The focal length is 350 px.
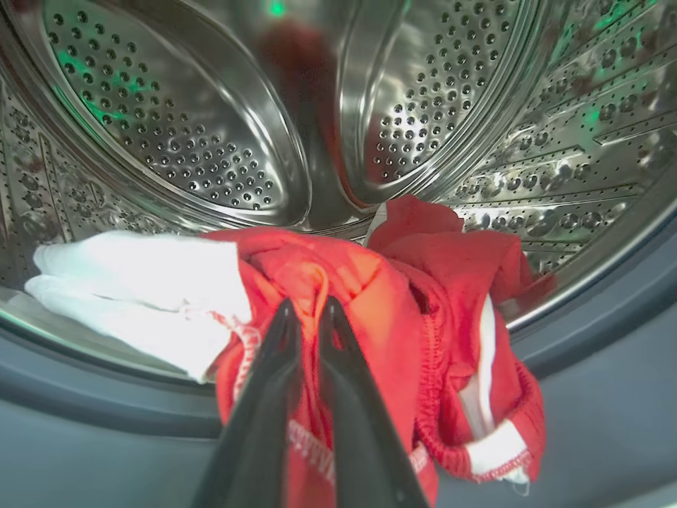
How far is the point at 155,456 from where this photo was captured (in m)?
0.133

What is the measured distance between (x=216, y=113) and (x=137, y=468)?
0.318 m

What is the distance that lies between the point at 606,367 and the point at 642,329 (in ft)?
0.064

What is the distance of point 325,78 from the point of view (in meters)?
0.328

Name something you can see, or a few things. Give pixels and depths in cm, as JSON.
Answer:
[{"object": "steel drum", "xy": [187, 142], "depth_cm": 34.9}]

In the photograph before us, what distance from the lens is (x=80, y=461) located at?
0.377 ft

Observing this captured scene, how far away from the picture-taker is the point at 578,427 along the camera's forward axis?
13.4cm

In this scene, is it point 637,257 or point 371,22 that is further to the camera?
point 371,22

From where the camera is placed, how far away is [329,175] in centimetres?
39.2

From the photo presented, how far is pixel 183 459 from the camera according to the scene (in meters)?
0.137

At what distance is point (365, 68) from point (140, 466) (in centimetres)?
34.5

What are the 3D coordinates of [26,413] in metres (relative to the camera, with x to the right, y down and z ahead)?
(-0.110, 0.057, 0.112)

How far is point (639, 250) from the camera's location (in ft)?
0.472

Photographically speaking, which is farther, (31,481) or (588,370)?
(588,370)

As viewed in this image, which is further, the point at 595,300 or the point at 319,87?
the point at 319,87

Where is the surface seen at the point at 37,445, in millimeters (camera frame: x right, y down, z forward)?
(-103, 66, 109)

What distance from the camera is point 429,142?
375 mm

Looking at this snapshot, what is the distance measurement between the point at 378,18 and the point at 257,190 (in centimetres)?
21.3
